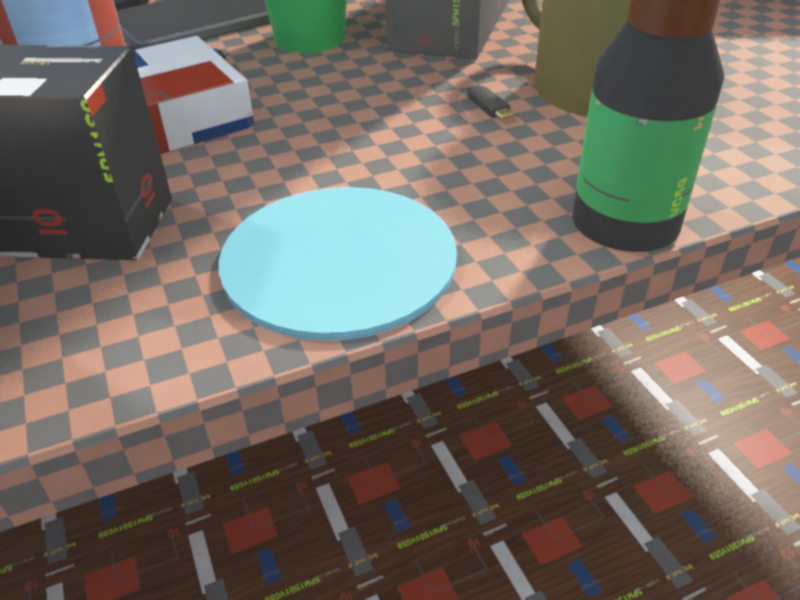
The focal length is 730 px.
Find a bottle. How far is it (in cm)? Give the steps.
Pixel: (648, 125)
Endpoints: (588, 111), (708, 132)
Span in the image = sqrt((708 - 588)**2 + (132 - 111)**2) = 122 px
Real span ~ 4.5 cm
Depth = focal length * real span / span in the image = 730 * 4.5 / 122 = 26.9 cm
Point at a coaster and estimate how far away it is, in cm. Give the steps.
Pixel: (338, 263)
Endpoints: (219, 263), (455, 263)
Span in the image = 455 - 219 = 236 px
Real span ~ 9.6 cm
Depth = focal length * real span / span in the image = 730 * 9.6 / 236 = 29.7 cm
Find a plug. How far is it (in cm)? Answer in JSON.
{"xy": [489, 102], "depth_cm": 39.6}
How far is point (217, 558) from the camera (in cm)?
87.5
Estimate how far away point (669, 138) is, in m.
0.27
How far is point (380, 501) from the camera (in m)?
0.93
